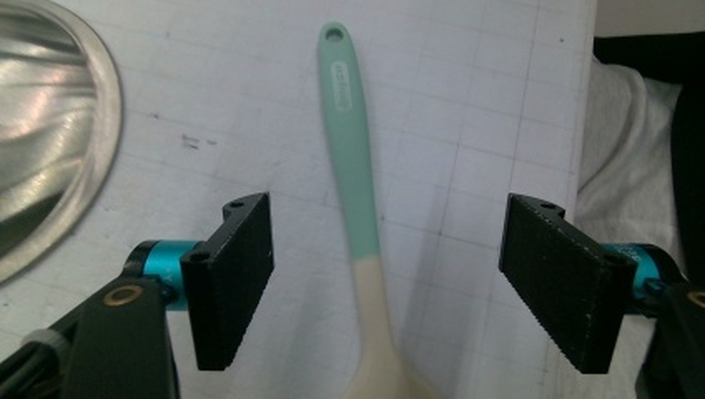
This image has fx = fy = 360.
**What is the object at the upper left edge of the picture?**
A round, shiny metal dish or pan

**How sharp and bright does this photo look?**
The photo is a little soft and grainy, with fairly dull, even lighting.

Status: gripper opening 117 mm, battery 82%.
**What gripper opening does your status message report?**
The status message reports a gripper opening of 117 mm.

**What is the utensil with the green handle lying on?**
It is lying on a white surface marked with thin grid lines.

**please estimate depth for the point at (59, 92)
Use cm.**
15.7 centimeters

